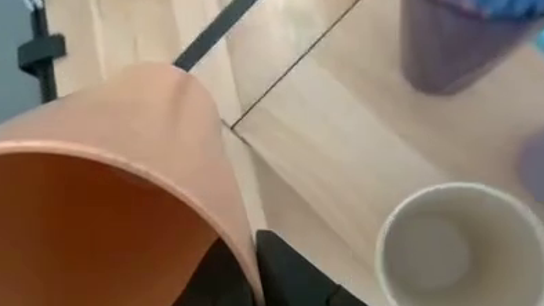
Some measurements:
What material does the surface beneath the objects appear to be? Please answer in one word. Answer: Wood
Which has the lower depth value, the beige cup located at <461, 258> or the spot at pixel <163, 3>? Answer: beige cup located at <461, 258>
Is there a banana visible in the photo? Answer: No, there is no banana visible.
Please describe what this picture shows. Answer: The picture shows a close view of an orange cup at the black tips of a gripper, with a whitish cup, a purple cup-like container and some partly visible items nearby on a light wooden surface.
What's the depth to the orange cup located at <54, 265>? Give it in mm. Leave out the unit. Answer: 136
